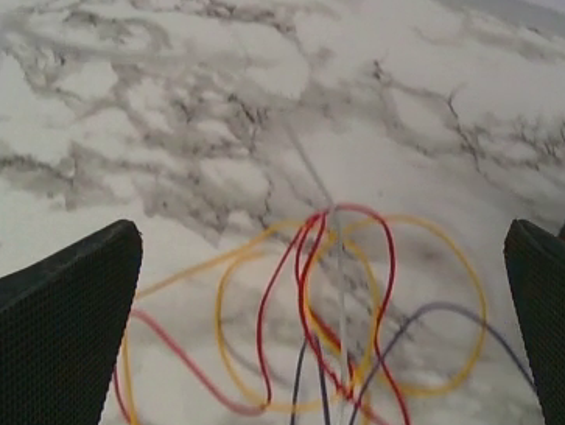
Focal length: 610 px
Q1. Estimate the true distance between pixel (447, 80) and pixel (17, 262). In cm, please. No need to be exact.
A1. Approximately 26 centimeters.

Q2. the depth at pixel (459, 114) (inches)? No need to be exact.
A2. That's 14 inches.

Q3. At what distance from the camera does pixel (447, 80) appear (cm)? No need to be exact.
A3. About 36 centimeters from the camera.

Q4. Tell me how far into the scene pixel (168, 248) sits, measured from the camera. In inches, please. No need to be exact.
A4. It's about 13 inches away.

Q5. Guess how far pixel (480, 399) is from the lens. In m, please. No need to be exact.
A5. Roughly 0.27 meters from the viewpoint.

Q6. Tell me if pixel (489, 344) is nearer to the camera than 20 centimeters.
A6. no

